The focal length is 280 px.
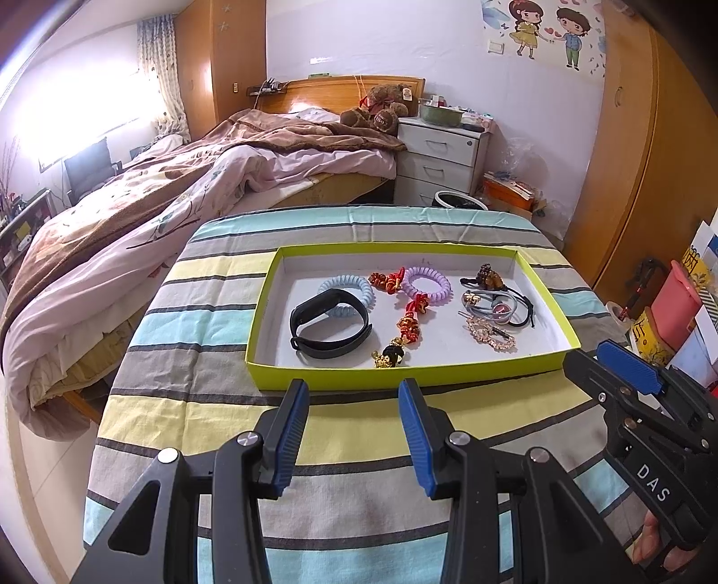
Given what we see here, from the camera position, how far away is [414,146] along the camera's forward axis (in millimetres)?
1111

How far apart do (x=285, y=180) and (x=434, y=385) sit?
0.851 metres

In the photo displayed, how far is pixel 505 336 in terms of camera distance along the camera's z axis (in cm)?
22.6

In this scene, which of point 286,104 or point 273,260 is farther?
point 286,104

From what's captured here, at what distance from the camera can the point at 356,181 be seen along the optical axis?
3.516 feet

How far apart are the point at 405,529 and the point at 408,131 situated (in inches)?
54.41

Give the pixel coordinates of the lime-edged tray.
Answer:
(404, 374)

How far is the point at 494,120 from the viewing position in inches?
43.67

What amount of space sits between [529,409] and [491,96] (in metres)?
1.690

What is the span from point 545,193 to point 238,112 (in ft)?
7.461

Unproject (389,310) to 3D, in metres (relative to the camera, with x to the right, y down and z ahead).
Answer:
(0.031, -0.004, 0.256)

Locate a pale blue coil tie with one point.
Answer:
[347,289]

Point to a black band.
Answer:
(329,330)

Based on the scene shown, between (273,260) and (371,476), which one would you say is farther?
(273,260)

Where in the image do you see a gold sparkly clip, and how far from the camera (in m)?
[490,337], 0.234 m

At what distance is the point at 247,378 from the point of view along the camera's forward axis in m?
0.201

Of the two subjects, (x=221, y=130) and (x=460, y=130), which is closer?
(x=460, y=130)

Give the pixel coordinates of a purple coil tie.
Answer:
[425,285]

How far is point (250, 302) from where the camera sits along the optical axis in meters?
0.263

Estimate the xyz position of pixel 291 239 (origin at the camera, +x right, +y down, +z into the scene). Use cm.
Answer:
(-8.7, -10.0, 35.0)

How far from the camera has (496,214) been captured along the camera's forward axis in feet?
1.375

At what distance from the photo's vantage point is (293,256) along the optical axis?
0.285m
